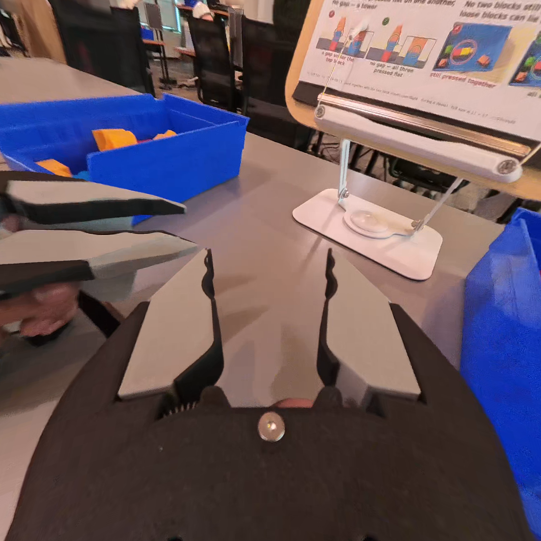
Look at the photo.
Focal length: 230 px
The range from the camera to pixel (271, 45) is 1310 millimetres.
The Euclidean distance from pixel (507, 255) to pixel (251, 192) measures 363 millimetres.
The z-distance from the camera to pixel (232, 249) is 305 millimetres.
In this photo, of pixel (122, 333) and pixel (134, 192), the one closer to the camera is pixel (122, 333).
